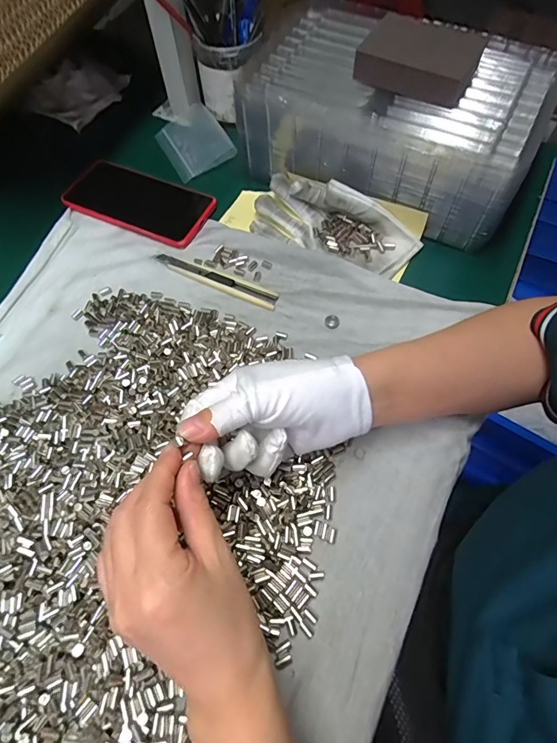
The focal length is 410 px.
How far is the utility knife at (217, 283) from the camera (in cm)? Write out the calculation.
Opposite edges: (155, 257), (276, 302)
Actual size parallel to the image plane: about 13.1 cm
Size in the image = sqrt((276 - 155)^2 + (302 - 257)^2) = 129 px
Distance = focal length * actual size / size in the image = 410 * 13.1 / 129 = 41.6 cm
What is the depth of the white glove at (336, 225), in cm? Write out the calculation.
Opposite edges: (258, 197), (419, 251)
Actual size parallel to the image plane: about 17.5 cm
Size in the image = sqrt((419 - 258)^2 + (251 - 197)^2) = 170 px
Distance = focal length * actual size / size in the image = 410 * 17.5 / 170 = 42.2 cm
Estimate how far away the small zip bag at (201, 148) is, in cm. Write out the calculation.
Opposite edges: (173, 115), (207, 172)
Actual size parallel to the image plane: about 8.2 cm
Size in the image = sqrt((207 - 173)^2 + (172 - 115)^2) = 66 px
Distance = focal length * actual size / size in the image = 410 * 8.2 / 66 = 50.9 cm
